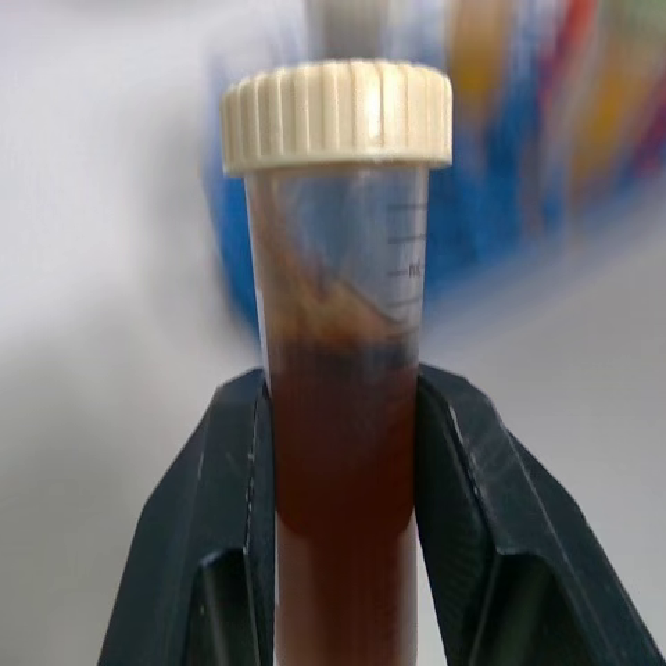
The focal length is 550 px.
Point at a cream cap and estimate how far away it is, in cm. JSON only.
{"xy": [336, 111], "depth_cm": 6.7}
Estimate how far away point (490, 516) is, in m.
0.061
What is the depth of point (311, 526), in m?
0.085
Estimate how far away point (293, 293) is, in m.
0.075
